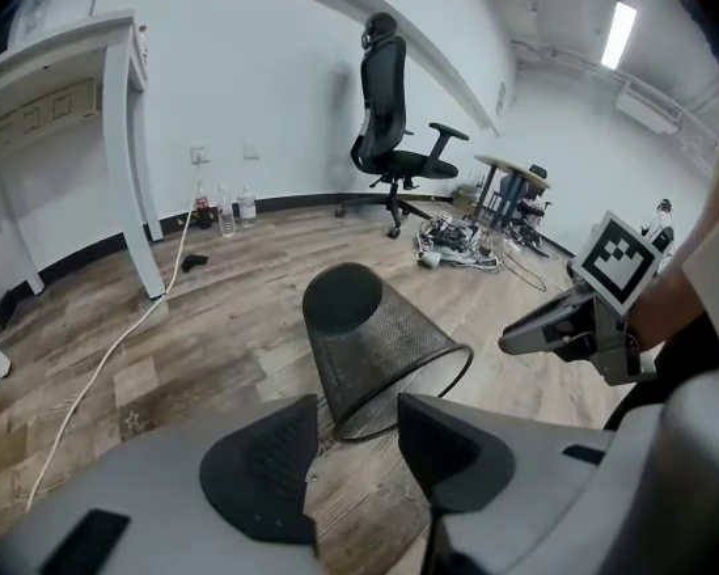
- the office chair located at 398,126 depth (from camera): 0.827 m
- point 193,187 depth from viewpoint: 0.753 m
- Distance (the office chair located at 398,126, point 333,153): 0.543 m
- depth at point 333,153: 1.211 m
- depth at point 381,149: 0.892 m
